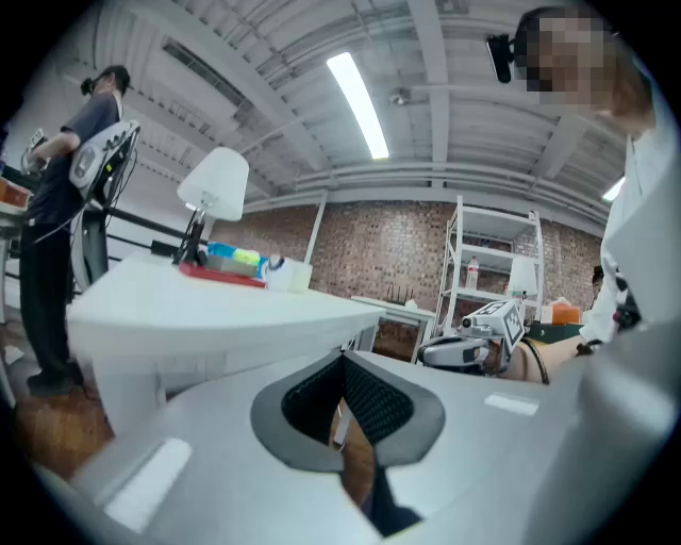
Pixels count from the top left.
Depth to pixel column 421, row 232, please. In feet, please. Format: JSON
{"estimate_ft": 7.2}
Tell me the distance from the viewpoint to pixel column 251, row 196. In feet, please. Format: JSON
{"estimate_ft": 14.3}
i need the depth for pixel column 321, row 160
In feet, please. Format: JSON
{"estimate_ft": 8.0}
